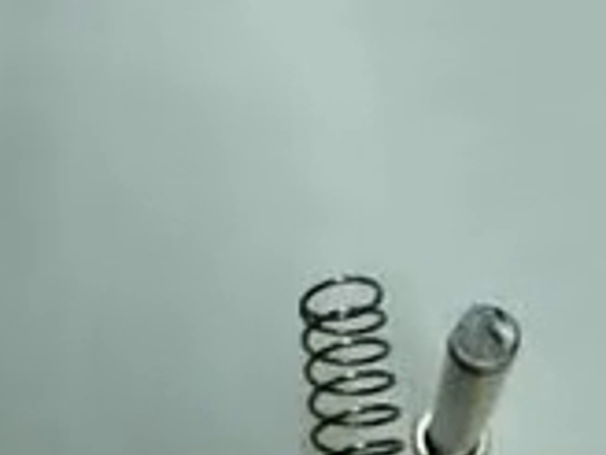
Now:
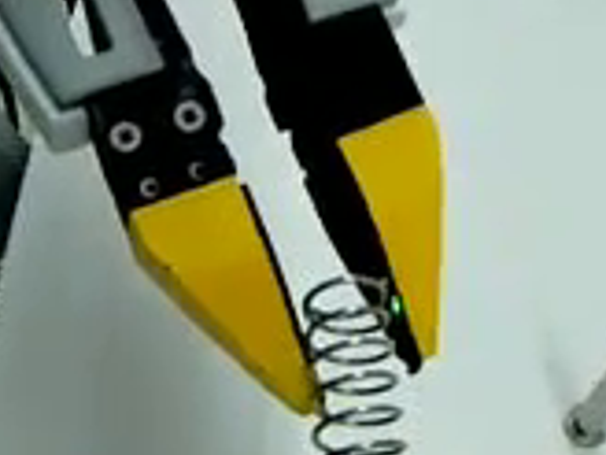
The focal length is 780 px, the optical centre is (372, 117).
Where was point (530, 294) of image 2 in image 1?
[350, 228]
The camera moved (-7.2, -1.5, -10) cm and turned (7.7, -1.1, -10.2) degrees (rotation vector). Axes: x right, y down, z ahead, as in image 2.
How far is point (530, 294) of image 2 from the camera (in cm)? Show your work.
In image 1: (350, 228)
Lens distortion: small
Without the rotation = (350, 228) rotated by (-7.7, 1.1, 10.2) degrees = (335, 332)
Shift in x = 335 - 530 = -195 px
Pixels from centre = 335 - 372 = -37 px
Depth = (focal length * move right - pixels from centre * move ahead) / shift = (780 * (-7.2) - (-37) * (-10)) / (-195) = (-5616 - 370) / (-195) = -5986 / (-195) = 30.7 cm
